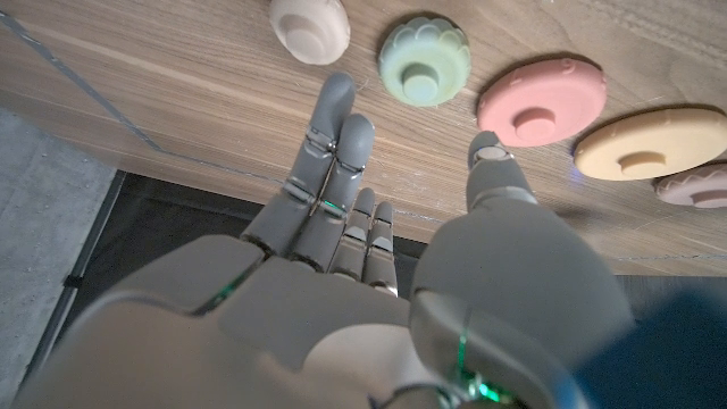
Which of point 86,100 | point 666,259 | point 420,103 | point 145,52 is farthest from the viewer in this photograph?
point 666,259

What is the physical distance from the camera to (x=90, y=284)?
61.7 centimetres

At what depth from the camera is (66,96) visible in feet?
1.102

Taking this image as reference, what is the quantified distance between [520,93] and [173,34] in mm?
274

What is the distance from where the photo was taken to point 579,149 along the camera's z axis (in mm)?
236

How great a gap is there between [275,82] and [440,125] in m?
0.164

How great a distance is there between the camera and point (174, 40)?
0.699 feet

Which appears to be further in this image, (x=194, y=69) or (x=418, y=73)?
(x=194, y=69)

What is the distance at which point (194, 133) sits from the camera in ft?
1.225

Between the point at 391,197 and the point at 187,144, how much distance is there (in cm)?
35.5

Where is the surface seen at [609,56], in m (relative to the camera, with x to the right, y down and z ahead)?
(0.154, -0.093, 0.162)

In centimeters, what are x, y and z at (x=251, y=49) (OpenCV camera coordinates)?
(-9.5, -12.5, 20.8)

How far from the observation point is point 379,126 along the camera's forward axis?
0.905 ft

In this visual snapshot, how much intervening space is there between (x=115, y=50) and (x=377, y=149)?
0.271 m

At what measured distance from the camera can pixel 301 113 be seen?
0.911 ft

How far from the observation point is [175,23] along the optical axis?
7.77 inches

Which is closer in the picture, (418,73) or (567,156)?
(418,73)

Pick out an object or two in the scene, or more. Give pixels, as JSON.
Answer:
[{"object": "yellow ring", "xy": [651, 143]}, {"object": "cream ring", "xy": [309, 26]}, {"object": "red-pink ring", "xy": [541, 99]}, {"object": "green ring", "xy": [424, 63]}]
